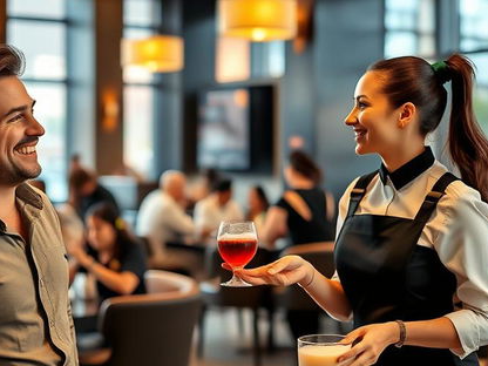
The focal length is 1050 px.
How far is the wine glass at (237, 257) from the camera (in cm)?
221.7
